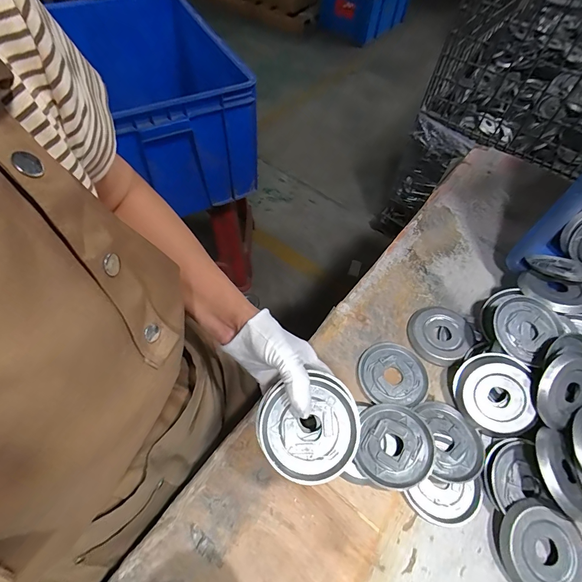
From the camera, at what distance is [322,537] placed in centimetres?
34.1

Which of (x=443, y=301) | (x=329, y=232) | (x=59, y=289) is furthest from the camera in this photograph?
(x=329, y=232)

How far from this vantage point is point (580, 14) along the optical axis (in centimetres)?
127.0

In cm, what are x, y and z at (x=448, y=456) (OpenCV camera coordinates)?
(17.0, 17.7, 37.6)

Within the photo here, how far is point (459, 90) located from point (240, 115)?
716mm

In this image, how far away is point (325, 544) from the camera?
33.9 centimetres

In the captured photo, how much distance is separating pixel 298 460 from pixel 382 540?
0.139 meters

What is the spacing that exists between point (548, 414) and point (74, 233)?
0.470m

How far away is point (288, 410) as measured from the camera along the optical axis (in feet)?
1.025

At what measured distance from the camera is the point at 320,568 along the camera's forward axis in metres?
0.327

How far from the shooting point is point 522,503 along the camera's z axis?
1.145 ft

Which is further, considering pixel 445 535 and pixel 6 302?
pixel 445 535

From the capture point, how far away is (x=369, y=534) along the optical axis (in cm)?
34.6

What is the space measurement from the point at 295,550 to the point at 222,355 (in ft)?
0.928

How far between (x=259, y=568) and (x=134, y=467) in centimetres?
15.0

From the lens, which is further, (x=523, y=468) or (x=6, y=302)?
(x=523, y=468)

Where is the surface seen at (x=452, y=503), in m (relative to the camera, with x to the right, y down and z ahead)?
(0.166, 0.219, 0.360)

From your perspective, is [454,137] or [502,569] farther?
[454,137]

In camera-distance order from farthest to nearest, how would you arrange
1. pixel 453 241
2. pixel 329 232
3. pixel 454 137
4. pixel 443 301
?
pixel 329 232 > pixel 454 137 > pixel 453 241 > pixel 443 301

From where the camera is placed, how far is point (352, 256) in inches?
56.78

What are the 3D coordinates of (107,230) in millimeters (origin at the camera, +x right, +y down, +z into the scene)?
(-118, -39, 225)

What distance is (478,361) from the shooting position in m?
0.406

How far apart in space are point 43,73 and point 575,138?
1.221m
